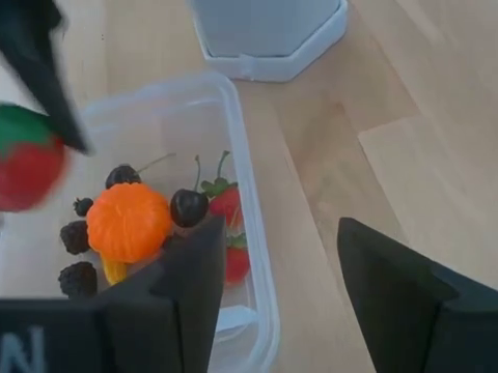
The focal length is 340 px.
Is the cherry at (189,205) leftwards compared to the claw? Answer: Yep
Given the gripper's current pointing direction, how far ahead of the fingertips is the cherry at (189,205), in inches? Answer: 3.9 in
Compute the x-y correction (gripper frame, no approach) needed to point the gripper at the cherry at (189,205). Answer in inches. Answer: Left: 1.9 in, down: 1.2 in
